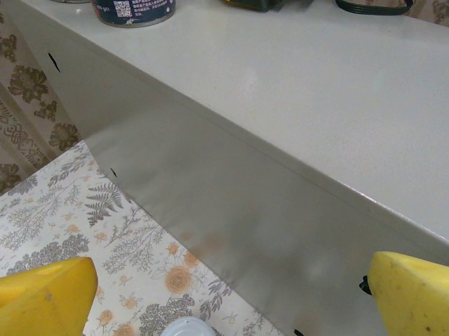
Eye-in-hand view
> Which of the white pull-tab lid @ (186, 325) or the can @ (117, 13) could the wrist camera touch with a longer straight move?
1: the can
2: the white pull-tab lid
2: the white pull-tab lid
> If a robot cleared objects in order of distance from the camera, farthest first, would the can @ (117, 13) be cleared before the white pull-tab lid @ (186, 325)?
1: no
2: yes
1: no
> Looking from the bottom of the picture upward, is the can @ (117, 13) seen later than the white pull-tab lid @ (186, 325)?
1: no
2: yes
2: yes
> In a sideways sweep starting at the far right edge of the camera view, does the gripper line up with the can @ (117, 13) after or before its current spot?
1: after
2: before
1: after
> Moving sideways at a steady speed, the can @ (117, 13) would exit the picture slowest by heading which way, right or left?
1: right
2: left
1: right
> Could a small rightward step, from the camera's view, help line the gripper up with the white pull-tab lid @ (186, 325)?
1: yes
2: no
2: no
